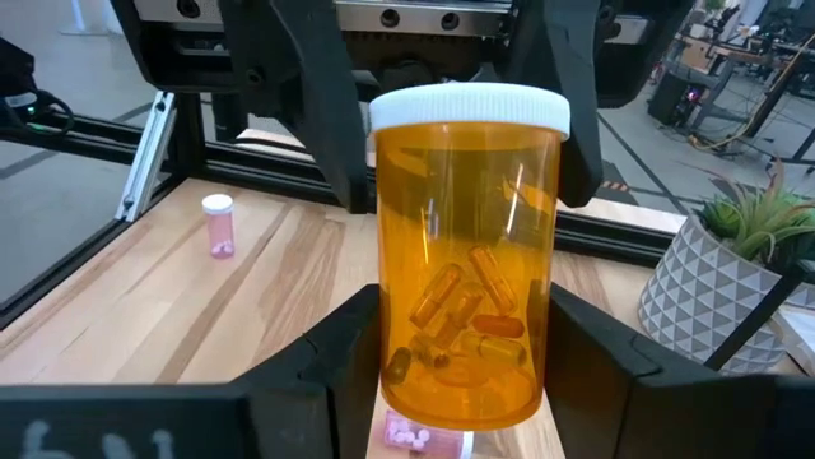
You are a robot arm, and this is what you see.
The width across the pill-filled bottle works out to 3.8 cm.
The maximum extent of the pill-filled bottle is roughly 6.9 cm.
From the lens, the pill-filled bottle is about 8.3 cm away.
